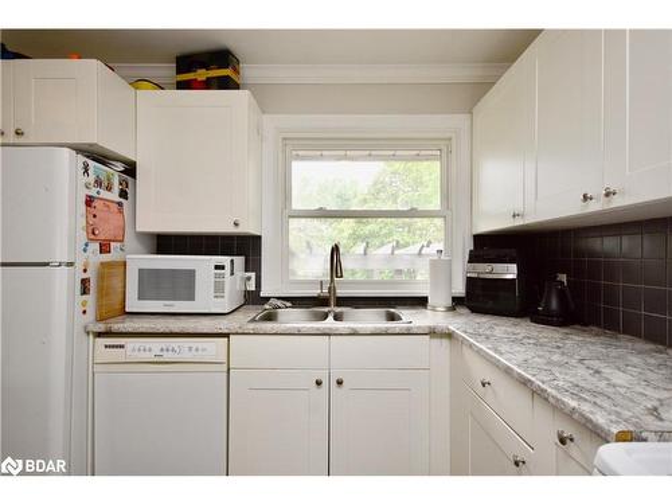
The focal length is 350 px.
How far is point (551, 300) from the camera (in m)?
1.62
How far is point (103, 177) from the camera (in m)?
1.71
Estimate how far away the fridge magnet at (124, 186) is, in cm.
189.3
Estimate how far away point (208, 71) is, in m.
2.04
